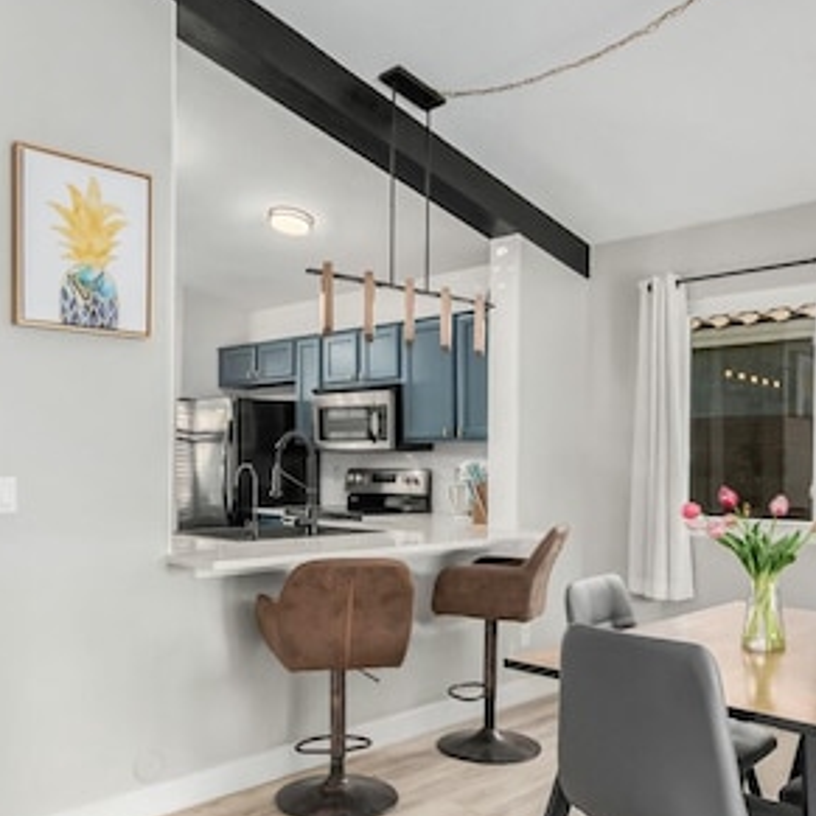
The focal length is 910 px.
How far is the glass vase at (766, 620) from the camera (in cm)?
245.9
